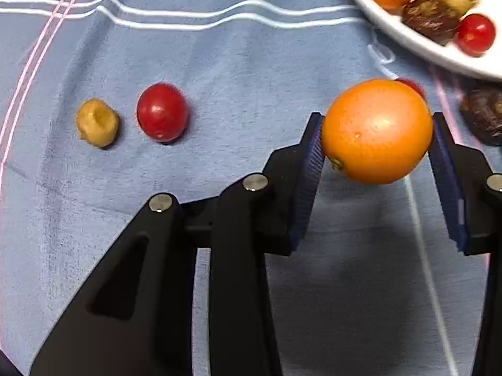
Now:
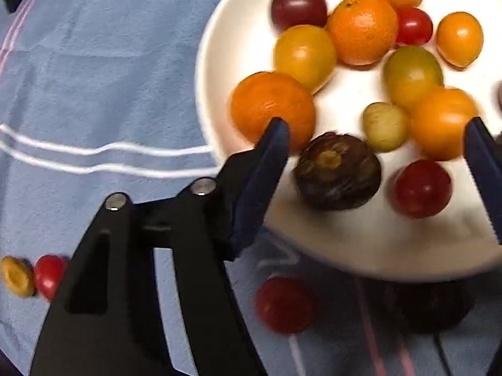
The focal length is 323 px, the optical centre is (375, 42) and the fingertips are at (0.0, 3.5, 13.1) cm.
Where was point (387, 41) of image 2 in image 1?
out of view
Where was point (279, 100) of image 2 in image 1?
out of view
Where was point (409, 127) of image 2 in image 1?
[470, 2]
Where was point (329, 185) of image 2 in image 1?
[431, 17]
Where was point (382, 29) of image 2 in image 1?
out of view
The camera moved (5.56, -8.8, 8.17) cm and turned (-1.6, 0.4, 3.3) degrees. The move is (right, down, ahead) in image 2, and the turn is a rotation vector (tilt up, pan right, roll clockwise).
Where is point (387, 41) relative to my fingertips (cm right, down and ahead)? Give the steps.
Same point in image 1: out of view, so can't triangulate
Depth ~ 19.1 cm
Right of the camera = (x - centre x) * depth / focal length = (387 - 375) * 19.1 / 323 = 0.7 cm
Down from the camera = (y - centre y) * depth / focal length = (41 - 42) * 19.1 / 323 = -0.1 cm
From the fingertips = (right, down, depth) - fingertips = (0.7, -0.1, 19.1) - (0.0, 3.5, 13.1) = (0.7, -3.6, 6.0) cm
Is that point where the fingertips would close? no
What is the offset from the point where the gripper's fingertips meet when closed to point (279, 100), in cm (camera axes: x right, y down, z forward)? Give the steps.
Same point in image 1: out of view, so can't triangulate
Depth ~ 13.6 cm
Right of the camera ~ -4.2 cm
Down from the camera ~ 2.5 cm
From the fingertips = (right, down, depth) - fingertips = (-4.2, 2.5, 13.6) - (0.0, 3.5, 13.1) = (-4.2, -1.0, 0.5) cm
Is that point where the fingertips would close? maybe
